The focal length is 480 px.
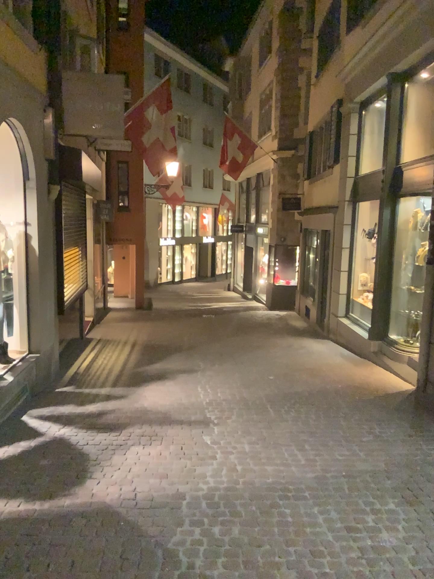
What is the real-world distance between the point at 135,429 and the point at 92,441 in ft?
1.41

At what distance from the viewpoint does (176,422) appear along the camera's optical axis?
15.1 feet

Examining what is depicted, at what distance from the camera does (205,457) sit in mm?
3863

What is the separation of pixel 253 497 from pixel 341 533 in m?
0.62

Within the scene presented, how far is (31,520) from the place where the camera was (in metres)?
2.86

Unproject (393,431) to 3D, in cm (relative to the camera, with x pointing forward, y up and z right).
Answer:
(454, -140, 167)

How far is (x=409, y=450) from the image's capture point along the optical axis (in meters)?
4.12

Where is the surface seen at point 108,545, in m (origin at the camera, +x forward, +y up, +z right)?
(2.65, -1.44, -0.59)

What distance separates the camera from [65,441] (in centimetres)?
406

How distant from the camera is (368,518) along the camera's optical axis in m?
3.02

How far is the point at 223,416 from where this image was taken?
4.86 metres

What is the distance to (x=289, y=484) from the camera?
3.44 meters

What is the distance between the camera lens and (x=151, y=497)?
3.18 m

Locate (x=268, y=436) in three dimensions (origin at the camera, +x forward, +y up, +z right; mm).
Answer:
(4355, -1385, 478)
